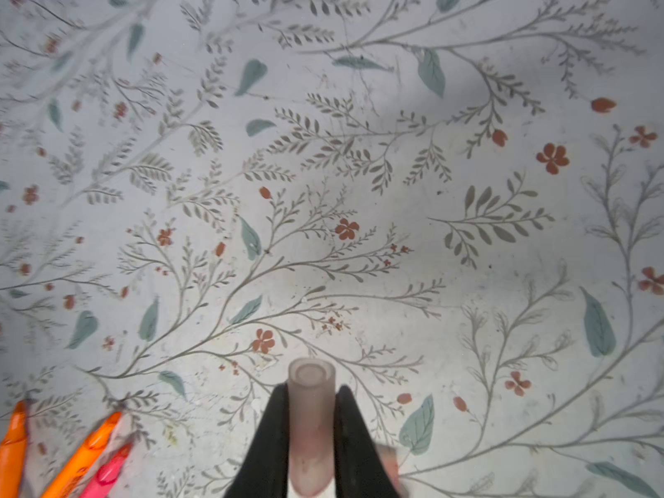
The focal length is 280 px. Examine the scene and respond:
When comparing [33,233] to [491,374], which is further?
[33,233]

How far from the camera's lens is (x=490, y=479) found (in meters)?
0.16

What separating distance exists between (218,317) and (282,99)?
0.15m

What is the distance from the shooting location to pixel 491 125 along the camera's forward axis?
0.18 meters

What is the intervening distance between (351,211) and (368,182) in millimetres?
22

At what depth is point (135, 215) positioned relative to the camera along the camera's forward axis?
0.689 ft

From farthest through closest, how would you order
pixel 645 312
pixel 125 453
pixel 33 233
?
1. pixel 33 233
2. pixel 125 453
3. pixel 645 312

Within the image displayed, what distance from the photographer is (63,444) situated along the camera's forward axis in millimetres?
201

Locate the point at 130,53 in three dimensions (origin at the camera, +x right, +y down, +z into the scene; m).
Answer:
(-0.174, -0.157, 0.225)

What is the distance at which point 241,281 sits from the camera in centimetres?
19.3

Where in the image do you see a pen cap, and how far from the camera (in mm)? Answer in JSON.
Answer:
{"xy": [311, 436], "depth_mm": 85}

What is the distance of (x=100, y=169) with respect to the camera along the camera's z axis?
0.22 m

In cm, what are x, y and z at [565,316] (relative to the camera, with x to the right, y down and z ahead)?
(13.0, 3.5, 16.6)

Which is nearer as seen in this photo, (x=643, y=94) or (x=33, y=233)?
(x=643, y=94)

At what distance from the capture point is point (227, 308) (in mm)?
193

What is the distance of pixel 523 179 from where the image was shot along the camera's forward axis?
17.5 centimetres

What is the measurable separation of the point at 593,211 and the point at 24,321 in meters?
0.41

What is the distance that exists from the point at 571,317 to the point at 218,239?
223mm
